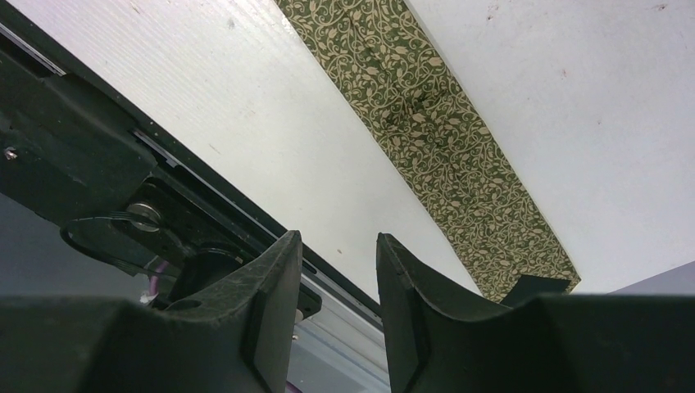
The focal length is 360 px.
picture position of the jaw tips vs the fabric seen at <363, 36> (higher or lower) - Lower.
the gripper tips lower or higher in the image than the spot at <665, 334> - Higher.
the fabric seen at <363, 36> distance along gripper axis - 13 centimeters.
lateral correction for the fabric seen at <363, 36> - Right.
